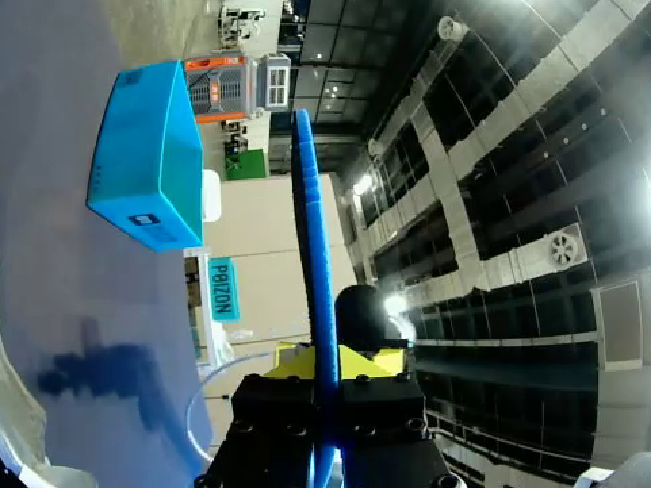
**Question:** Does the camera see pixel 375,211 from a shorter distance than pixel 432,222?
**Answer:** no

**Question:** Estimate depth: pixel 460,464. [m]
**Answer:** ~5.59 meters

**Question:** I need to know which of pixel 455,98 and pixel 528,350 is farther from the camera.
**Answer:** pixel 455,98

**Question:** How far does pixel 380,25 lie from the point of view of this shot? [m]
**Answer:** ~6.18 meters

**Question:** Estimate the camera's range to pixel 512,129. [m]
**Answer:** ~4.37 meters

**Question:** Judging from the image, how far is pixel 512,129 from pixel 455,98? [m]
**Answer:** ~2.27 meters

